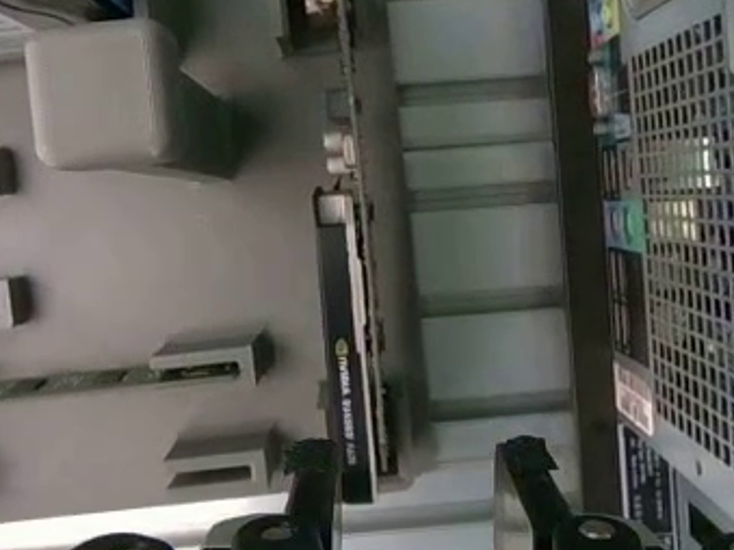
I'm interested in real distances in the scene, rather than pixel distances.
* **pixel <187, 79> ↔ pixel <373, 105> distance:** 0.120 m
* **pixel <308, 250> distance from lens:** 0.316 m
* **depth reading for pixel <198, 57>:** 0.307 m
* **pixel <538, 427> range from camera:** 0.326 m
* **range to pixel <187, 79>:** 0.199 m
